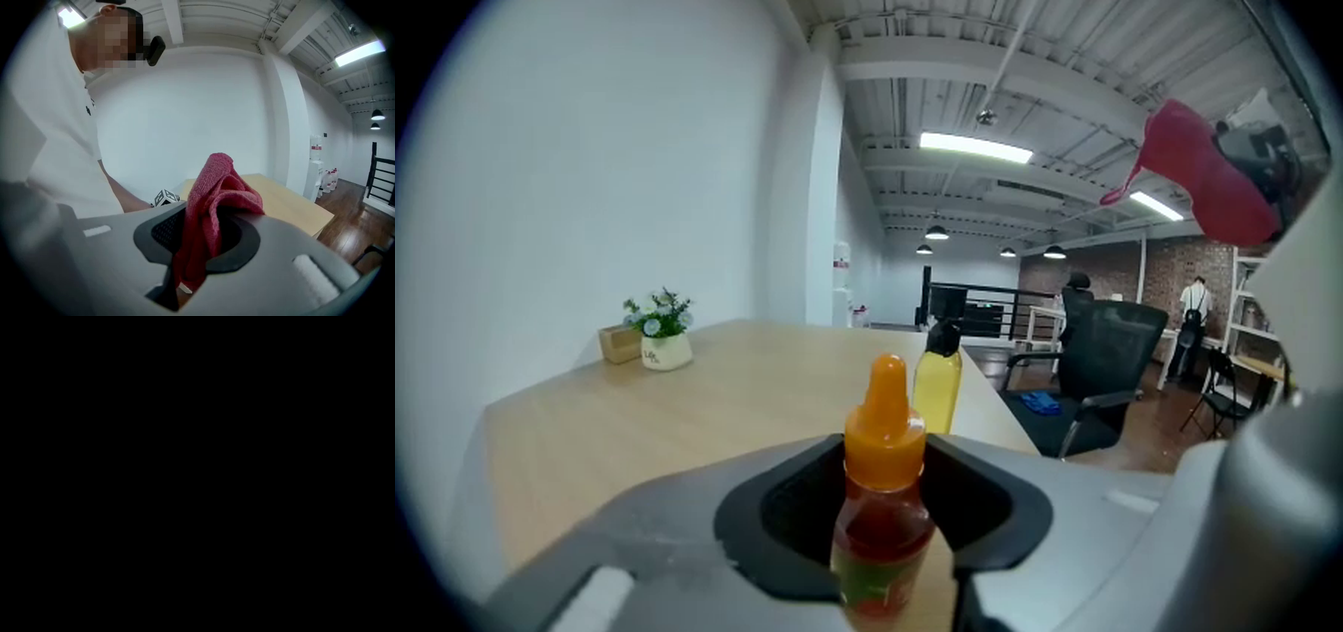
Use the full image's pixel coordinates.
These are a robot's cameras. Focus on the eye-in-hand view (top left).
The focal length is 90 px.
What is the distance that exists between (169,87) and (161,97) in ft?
0.581

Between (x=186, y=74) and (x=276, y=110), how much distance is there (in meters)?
1.288

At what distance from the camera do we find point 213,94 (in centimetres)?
101.2

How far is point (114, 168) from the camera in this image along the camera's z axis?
117.2 centimetres

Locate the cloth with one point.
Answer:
(212,203)

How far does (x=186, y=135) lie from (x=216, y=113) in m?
0.446

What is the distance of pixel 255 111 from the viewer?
3.344 feet

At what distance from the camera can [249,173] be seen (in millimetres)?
1125

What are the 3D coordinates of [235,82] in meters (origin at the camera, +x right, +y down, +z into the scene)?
(0.485, -0.954, 0.977)

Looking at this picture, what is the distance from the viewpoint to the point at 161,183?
3.840 ft

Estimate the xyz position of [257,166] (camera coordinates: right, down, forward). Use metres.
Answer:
(0.799, 0.131, 1.109)

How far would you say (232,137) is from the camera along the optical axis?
1.074 meters

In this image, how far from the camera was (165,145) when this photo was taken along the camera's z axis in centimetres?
110.5

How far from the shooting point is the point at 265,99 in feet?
3.234

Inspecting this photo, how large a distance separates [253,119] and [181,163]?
42.15 inches
